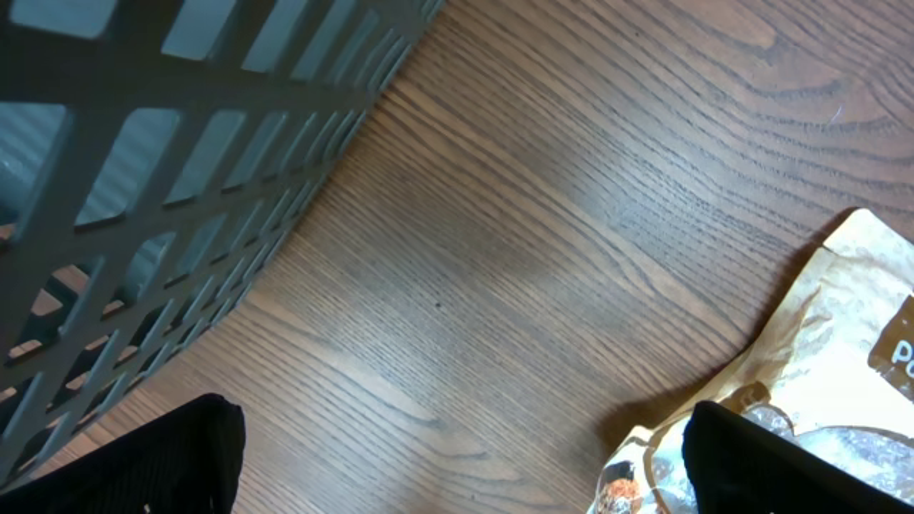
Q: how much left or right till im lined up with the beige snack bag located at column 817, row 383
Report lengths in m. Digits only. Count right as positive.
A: 0.182
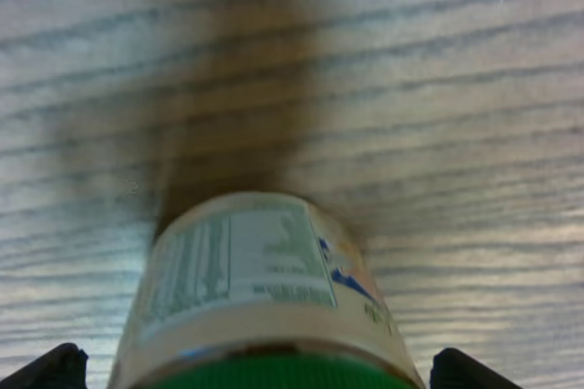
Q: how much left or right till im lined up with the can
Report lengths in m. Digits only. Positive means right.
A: -0.001
